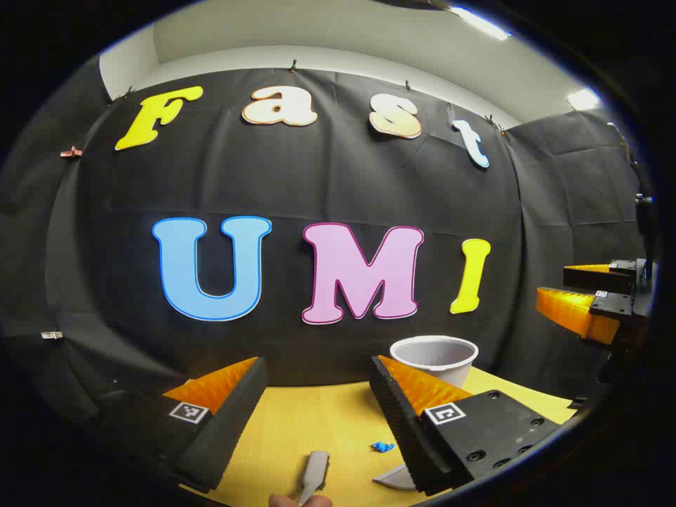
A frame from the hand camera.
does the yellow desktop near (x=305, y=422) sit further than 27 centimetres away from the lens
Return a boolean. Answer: True
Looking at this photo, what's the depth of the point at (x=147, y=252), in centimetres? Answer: 43.7 centimetres.
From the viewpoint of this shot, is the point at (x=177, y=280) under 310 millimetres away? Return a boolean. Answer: False
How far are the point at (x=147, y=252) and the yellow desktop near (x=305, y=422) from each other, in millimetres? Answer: 661 millimetres.
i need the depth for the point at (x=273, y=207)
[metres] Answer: 0.513 metres.
